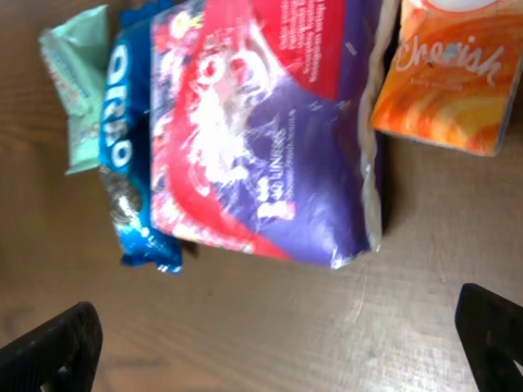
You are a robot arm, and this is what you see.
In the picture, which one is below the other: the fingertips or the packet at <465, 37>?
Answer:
the fingertips
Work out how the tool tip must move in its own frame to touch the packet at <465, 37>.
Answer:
7.3 cm to the right, 7.0 cm up, 7.1 cm forward
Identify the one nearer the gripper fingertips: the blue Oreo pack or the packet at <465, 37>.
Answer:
the packet
